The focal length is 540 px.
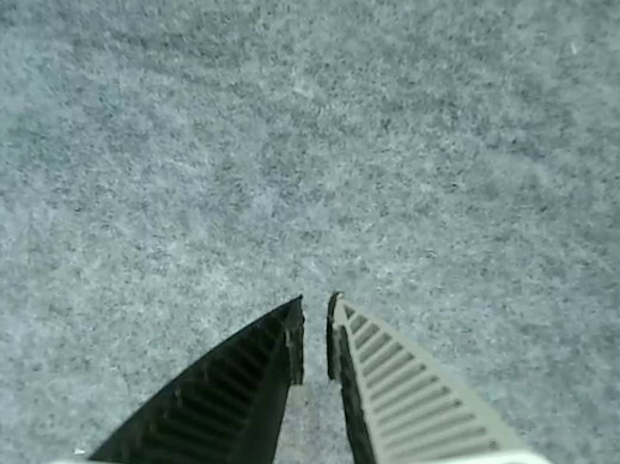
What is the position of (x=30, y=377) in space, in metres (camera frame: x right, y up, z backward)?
(-0.081, -0.042, -0.160)

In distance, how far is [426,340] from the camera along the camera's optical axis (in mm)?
147

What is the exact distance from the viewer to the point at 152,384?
157mm

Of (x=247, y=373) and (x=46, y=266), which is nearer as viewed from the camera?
(x=247, y=373)

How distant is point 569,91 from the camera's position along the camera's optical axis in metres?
0.131

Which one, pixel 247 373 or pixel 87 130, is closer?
pixel 247 373

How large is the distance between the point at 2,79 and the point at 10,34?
0.46 inches

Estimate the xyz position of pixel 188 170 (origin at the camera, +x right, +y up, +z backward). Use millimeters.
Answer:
(-32, 16, -144)

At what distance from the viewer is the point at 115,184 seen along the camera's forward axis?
146 mm

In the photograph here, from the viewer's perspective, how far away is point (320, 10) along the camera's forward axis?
133 millimetres

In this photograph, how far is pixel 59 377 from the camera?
6.25 inches

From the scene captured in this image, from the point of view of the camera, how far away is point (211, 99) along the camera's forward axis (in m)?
0.140

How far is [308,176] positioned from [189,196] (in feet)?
0.106

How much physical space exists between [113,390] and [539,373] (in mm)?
120

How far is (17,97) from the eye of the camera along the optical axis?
14.4 centimetres

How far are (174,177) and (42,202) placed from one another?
1.47 inches

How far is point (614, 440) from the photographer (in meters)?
0.147

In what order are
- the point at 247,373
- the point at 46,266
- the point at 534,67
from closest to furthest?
the point at 247,373, the point at 534,67, the point at 46,266

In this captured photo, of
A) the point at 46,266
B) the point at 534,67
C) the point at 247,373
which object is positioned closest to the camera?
the point at 247,373

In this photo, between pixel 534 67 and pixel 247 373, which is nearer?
pixel 247 373

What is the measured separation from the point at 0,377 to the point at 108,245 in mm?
54

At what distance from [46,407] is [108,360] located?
0.082 ft

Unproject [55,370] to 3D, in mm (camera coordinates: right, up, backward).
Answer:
(-73, -40, -158)
